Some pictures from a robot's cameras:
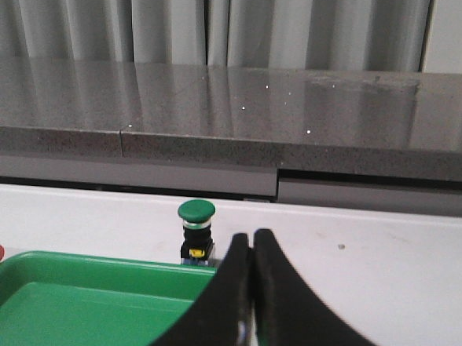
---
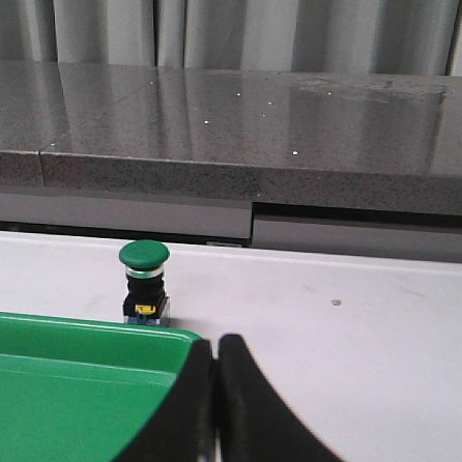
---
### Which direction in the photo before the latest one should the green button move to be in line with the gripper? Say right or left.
right

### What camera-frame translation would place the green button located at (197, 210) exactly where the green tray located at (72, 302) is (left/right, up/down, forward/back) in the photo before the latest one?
left: 0.117 m, down: 0.086 m and back: 0.016 m

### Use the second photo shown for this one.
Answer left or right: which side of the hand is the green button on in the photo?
left

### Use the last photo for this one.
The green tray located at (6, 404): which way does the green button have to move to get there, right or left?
left

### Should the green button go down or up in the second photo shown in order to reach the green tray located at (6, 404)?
down

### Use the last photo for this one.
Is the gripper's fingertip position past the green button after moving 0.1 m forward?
no

